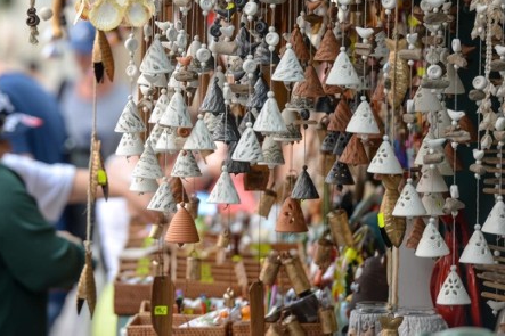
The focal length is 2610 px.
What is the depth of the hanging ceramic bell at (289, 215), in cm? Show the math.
Endpoints: (289, 197), (289, 233)
Real span ≈ 8.0 cm
Span in the image = 233 − 197 = 36 px
Distance = focal length × real span ÷ span in the image = 2610 × 8.0 ÷ 36 = 580.0 cm
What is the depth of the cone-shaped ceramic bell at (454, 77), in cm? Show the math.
Endpoints: (449, 62), (449, 94)
Real span ≈ 6.5 cm
Span in the image = 94 − 62 = 32 px
Distance = focal length × real span ÷ span in the image = 2610 × 6.5 ÷ 32 = 530.2 cm
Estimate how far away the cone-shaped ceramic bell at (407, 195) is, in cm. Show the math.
Endpoints: (409, 178), (409, 218)
Real span ≈ 7.9 cm
Span in the image = 218 − 178 = 40 px
Distance = focal length × real span ÷ span in the image = 2610 × 7.9 ÷ 40 = 515.5 cm
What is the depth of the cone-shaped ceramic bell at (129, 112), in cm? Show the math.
Endpoints: (130, 95), (130, 133)
Real span ≈ 8.3 cm
Span in the image = 133 − 95 = 38 px
Distance = focal length × real span ÷ span in the image = 2610 × 8.3 ÷ 38 = 570.1 cm
